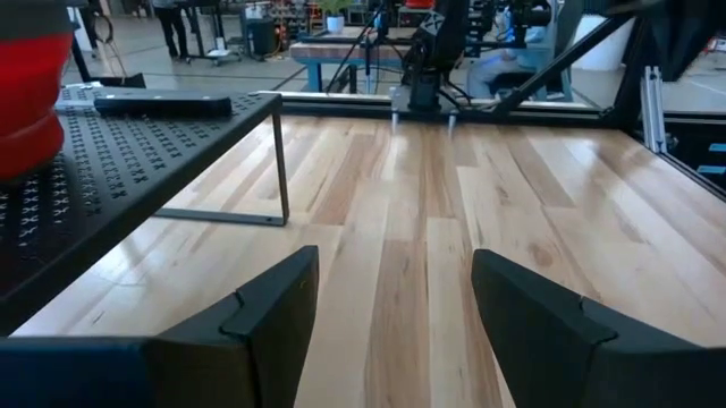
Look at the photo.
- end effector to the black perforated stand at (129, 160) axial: 11.5 centimeters
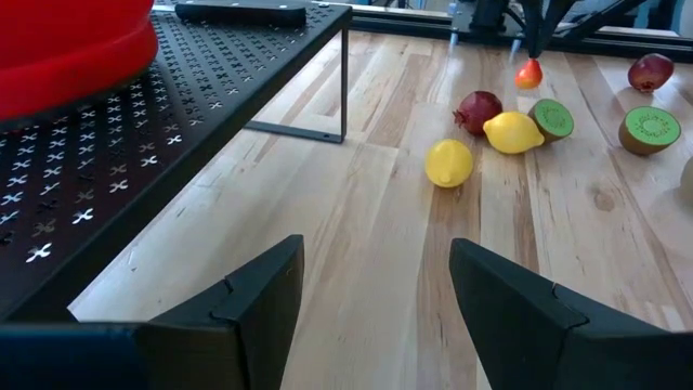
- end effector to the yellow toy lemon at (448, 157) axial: 21.5 centimeters
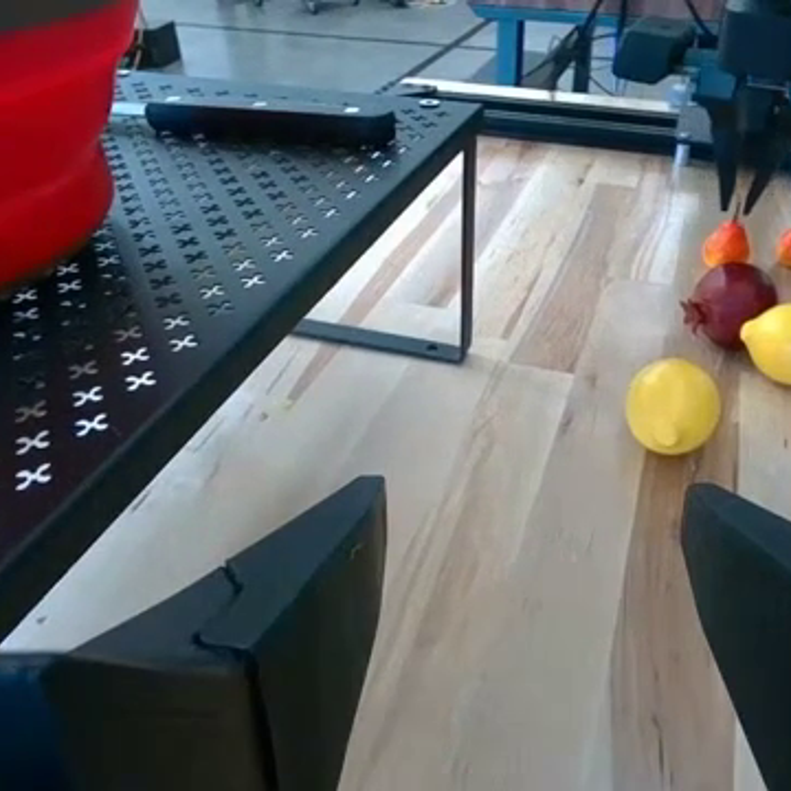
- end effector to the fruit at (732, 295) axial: 29.8 centimeters
